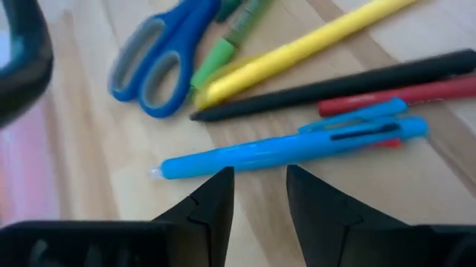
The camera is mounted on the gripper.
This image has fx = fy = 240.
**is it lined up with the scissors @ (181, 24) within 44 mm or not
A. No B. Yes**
A

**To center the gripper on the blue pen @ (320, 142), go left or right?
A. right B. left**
A

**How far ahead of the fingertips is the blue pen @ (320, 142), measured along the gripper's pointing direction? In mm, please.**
5 mm

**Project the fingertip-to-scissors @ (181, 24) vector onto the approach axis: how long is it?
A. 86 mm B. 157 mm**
A

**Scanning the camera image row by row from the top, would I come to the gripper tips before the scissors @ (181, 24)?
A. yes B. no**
B

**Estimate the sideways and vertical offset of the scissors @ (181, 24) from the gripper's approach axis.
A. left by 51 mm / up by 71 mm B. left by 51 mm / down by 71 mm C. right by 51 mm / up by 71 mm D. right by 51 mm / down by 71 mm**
A

